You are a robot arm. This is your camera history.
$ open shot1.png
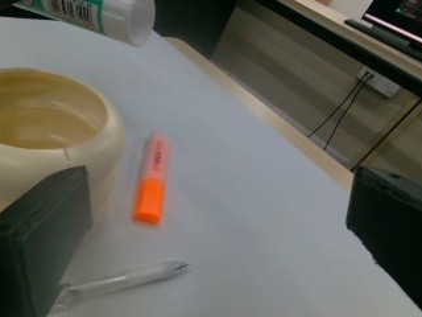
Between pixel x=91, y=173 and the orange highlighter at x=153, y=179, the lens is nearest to pixel x=91, y=173.
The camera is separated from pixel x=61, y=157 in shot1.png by 14 centimeters.
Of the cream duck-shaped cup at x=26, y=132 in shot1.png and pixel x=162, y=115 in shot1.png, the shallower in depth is the cream duck-shaped cup at x=26, y=132 in shot1.png.
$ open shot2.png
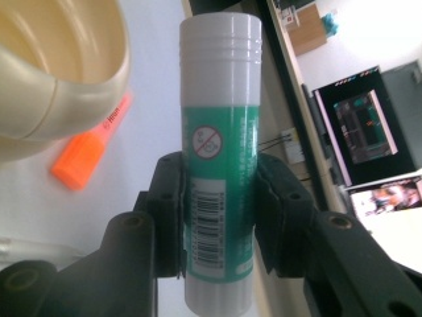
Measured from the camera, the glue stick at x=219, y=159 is 9 centimeters away.
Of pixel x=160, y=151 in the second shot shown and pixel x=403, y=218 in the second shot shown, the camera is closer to pixel x=160, y=151 in the second shot shown.
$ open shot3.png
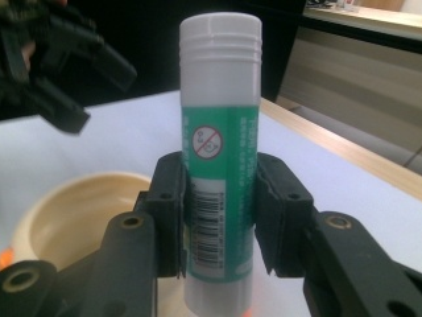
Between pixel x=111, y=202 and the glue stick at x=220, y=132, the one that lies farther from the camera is pixel x=111, y=202.
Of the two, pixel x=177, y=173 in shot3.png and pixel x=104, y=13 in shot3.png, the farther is pixel x=104, y=13 in shot3.png.
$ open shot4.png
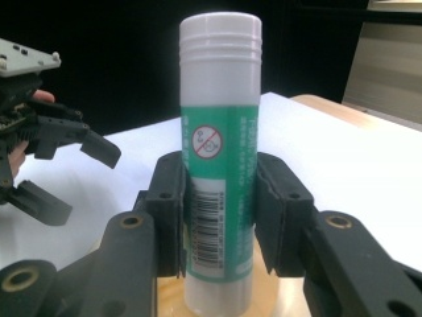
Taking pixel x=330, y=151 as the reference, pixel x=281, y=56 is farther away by 84 centimeters.
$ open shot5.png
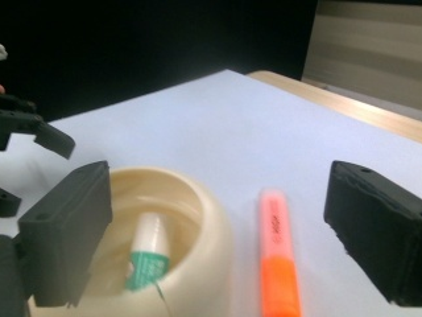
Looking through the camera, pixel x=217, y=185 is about 30 centimeters away.
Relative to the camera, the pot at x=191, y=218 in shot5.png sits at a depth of 17 centimeters.
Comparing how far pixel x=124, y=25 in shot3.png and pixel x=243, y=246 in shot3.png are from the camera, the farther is pixel x=124, y=25 in shot3.png.
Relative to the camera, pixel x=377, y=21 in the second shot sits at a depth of 423 centimeters.
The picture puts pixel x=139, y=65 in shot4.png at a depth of 79 centimeters.
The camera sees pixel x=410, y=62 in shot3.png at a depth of 127 centimeters.
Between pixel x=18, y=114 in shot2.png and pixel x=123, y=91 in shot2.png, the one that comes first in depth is pixel x=18, y=114 in shot2.png.
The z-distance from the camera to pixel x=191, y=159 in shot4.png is 9 centimeters.
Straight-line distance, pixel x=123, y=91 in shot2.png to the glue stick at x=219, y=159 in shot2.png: 6 centimeters.
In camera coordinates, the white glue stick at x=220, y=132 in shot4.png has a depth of 9 centimeters.
